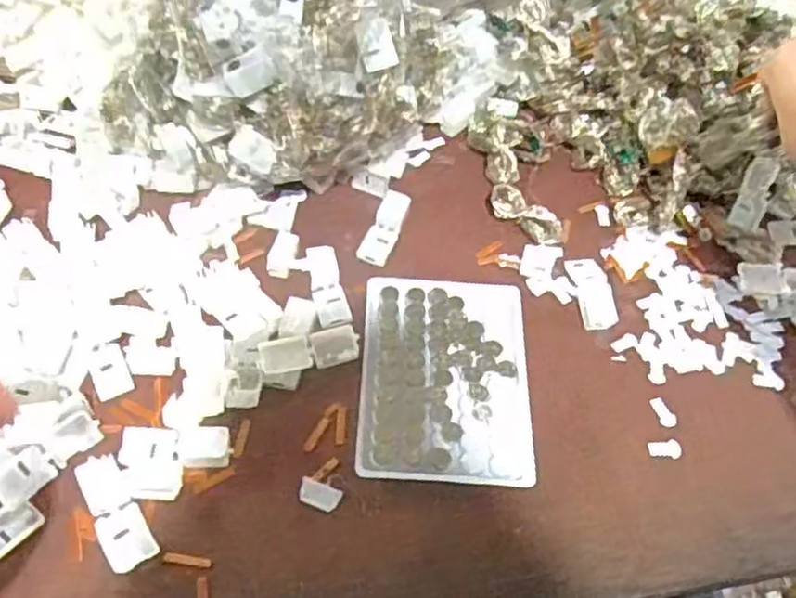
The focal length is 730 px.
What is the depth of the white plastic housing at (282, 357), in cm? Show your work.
Opposite edges: (259, 359), (311, 352)
Real size ≈ 3.0 cm
Size in pixels = √((311 − 259)² + (359 − 352)²) = 52 px
Distance = focal length × real size ÷ size in pixels = 730 × 3.0 ÷ 52 = 42.1 cm
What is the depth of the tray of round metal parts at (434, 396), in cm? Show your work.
Opposite edges: (445, 281), (445, 482)
Real size ≈ 11.4 cm
Size in pixels = 482 − 281 = 201 px
Distance = focal length × real size ÷ size in pixels = 730 × 11.4 ÷ 201 = 41.4 cm
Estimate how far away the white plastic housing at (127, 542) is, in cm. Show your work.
Opposite edges: (108, 512), (135, 568)
Real size ≈ 3.0 cm
Size in pixels = √((135 − 108)² + (568 − 512)²) = 62 px
Distance = focal length × real size ÷ size in pixels = 730 × 3.0 ÷ 62 = 35.3 cm
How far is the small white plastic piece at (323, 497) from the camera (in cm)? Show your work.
Opposite edges: (299, 486), (339, 503)
Real size ≈ 2.2 cm
Size in pixels = √((339 − 299)² + (503 − 486)²) = 43 px
Distance = focal length × real size ÷ size in pixels = 730 × 2.2 ÷ 43 = 37.3 cm
